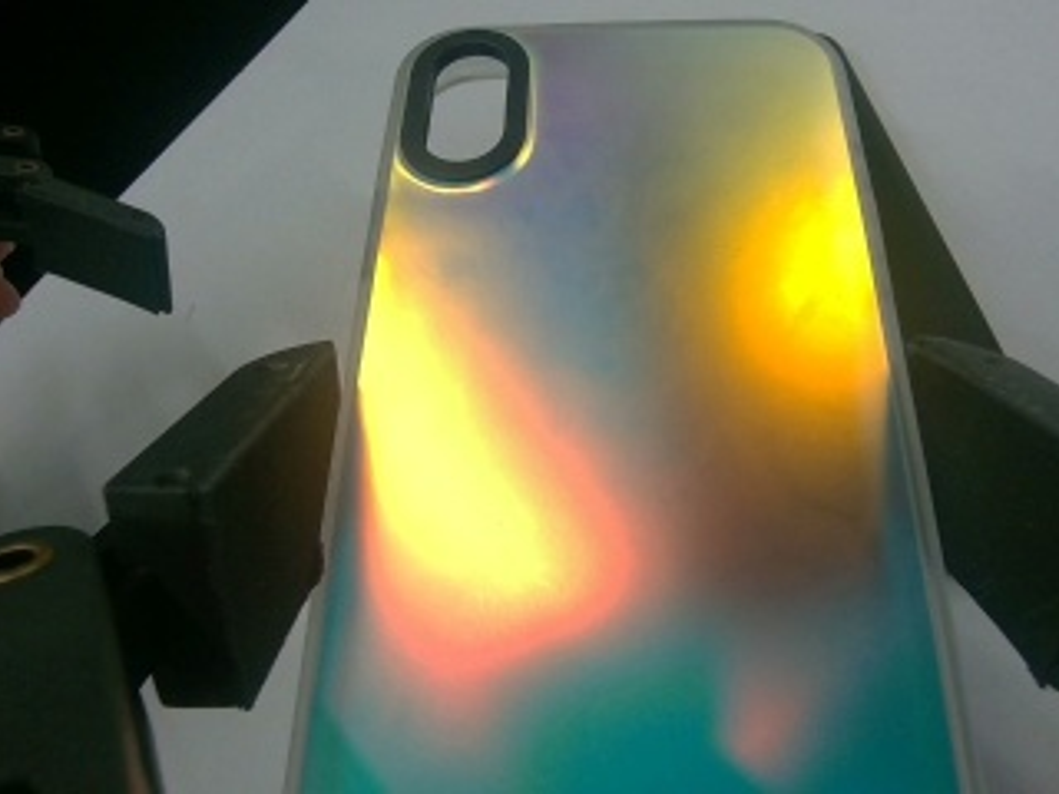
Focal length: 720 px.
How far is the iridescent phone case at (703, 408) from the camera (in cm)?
8.3
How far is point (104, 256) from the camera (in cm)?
18.0
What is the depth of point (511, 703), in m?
0.073
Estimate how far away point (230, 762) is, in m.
0.197
